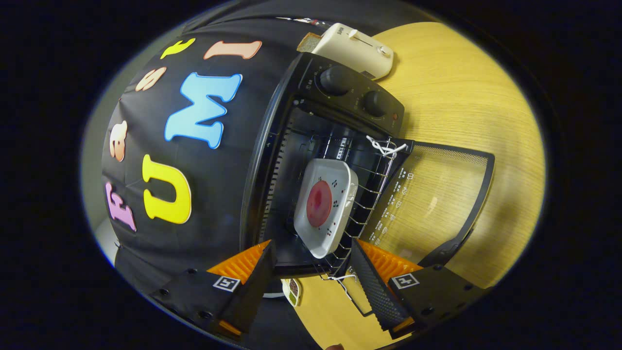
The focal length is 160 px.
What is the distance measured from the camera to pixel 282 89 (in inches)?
4.67

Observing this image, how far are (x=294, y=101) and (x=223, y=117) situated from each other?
0.526 m

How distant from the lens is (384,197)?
21.2cm

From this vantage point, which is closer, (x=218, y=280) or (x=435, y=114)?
(x=218, y=280)

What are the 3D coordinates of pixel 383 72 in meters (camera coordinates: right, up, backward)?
(0.130, 0.236, -0.211)

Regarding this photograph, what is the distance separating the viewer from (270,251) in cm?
12.7

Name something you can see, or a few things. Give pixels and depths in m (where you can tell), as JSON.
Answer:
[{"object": "black toaster oven", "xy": [339, 92], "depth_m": 0.133}, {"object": "bread slice", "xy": [307, 43]}, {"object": "wire rack", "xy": [371, 195]}, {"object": "white square plate", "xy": [335, 170]}, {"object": "white pop-up toaster", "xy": [355, 48]}]

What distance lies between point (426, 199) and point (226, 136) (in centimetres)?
62.7

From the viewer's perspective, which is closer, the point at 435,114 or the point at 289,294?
the point at 435,114

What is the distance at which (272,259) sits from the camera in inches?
5.09

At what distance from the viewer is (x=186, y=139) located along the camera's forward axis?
1.508 ft

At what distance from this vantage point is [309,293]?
32.8 centimetres

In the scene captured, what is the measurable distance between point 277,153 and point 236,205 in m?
0.542

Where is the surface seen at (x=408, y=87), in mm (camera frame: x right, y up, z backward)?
(160, 184, -189)

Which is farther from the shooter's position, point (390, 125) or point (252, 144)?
point (252, 144)

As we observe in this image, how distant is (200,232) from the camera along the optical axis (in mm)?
545

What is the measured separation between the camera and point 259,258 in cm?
10.4

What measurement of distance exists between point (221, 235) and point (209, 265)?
0.835 feet
